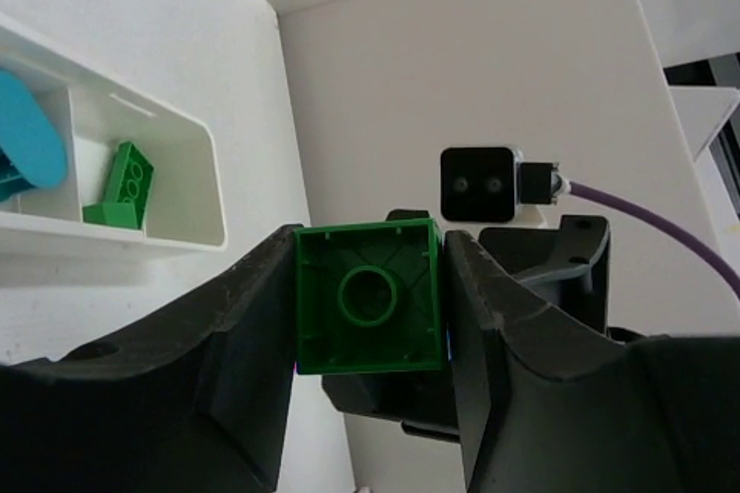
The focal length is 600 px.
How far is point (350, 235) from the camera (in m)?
0.137
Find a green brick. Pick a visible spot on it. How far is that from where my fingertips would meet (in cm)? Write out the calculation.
Where the fingertips would meet: at (383, 240), depth ≈ 14.9 cm
Green brick: at (367, 277), depth ≈ 13.5 cm
Ahead = object depth − fingertip depth = 13.5 − 14.9 = -1.4 cm
Right of the fingertips ≈ -0.3 cm
Down from the fingertips ≈ 0.7 cm
Straight-line distance = √(ahead² + right² + down²) = √((-1.4)² + (-0.3)² + 0.7²) = 1.6 cm
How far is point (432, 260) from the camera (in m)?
0.132
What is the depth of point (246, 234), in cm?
62.1
